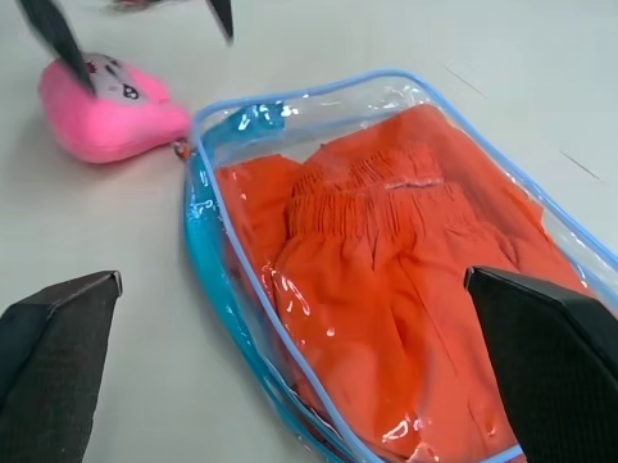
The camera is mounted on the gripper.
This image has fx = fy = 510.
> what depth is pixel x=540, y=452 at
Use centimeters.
7.8 cm
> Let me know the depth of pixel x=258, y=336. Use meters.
0.221 m
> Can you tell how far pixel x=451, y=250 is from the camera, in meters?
0.257 m
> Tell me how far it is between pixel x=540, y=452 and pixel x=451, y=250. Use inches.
7.3 in
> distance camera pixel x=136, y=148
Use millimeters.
302 mm
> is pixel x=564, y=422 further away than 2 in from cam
yes
